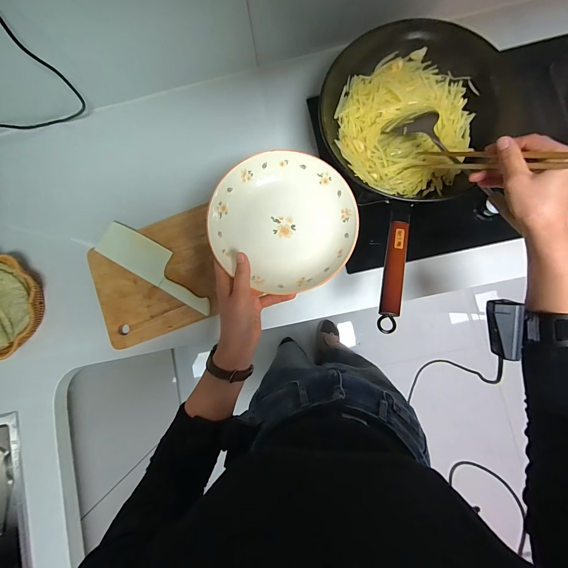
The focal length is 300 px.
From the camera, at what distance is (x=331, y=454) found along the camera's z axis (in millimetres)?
417

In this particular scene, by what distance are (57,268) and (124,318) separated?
0.612 metres

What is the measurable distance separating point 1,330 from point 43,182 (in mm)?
487

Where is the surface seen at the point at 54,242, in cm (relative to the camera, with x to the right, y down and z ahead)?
(-79.3, -14.6, 99.3)

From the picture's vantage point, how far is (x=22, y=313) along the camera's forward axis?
2.143 ft

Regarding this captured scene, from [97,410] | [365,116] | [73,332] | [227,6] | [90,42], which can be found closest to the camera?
[365,116]

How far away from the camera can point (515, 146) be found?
361mm

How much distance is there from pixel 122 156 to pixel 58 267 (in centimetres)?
47.6

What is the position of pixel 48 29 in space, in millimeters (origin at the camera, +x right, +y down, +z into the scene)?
(-469, -506, 557)

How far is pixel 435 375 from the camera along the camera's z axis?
0.755 meters

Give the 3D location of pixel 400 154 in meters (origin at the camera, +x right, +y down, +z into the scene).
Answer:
(0.227, -0.254, 0.582)

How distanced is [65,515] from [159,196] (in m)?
1.106

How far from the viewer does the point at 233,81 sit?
1.022 meters

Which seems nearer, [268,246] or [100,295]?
[268,246]

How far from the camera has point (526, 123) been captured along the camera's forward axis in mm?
690

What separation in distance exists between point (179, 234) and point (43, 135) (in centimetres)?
57.9

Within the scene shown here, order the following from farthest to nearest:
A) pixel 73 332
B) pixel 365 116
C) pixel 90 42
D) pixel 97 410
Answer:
pixel 73 332
pixel 97 410
pixel 90 42
pixel 365 116

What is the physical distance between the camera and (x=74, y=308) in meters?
1.185

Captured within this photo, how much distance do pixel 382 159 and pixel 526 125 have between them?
1.305 feet

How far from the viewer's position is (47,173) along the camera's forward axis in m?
0.893

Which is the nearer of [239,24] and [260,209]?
[260,209]

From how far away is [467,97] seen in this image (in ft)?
1.875

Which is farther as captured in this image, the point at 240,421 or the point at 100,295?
the point at 100,295
